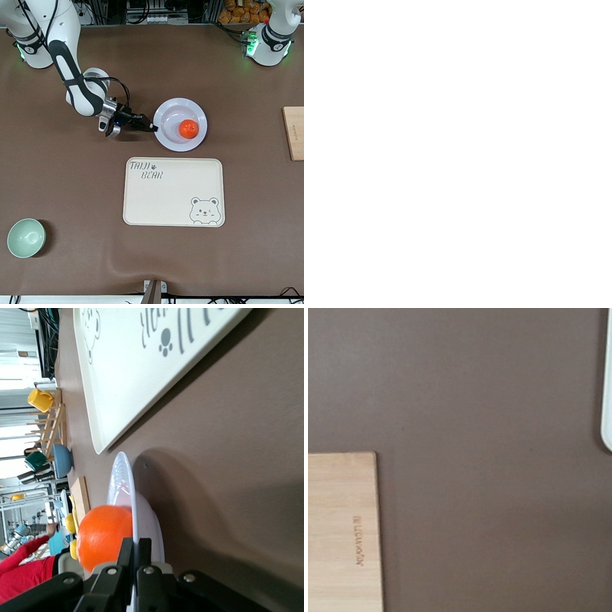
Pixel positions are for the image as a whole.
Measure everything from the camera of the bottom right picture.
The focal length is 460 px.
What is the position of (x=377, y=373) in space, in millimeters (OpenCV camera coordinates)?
(-107, -111, 583)

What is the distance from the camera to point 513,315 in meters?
0.572

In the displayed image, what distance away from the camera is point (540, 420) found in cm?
59.1

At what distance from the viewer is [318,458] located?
586mm

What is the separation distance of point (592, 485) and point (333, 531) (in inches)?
13.66

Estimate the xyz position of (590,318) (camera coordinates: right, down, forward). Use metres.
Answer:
(0.159, -0.172, 0.571)

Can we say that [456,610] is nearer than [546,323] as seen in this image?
No

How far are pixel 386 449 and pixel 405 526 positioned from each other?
0.354 feet

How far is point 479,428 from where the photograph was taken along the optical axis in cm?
59.3

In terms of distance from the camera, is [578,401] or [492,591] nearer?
[578,401]

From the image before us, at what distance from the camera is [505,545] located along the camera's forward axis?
2.017ft

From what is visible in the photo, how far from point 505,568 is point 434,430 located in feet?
0.681

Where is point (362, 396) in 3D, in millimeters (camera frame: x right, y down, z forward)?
(-126, -81, 588)

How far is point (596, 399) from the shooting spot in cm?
58.6

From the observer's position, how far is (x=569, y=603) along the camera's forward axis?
0.627 m

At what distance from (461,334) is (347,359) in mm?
149

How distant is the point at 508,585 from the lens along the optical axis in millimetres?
623

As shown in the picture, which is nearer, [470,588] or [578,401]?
[578,401]

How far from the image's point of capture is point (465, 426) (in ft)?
1.943

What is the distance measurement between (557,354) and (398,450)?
23.5 cm

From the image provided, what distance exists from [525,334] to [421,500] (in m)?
0.250
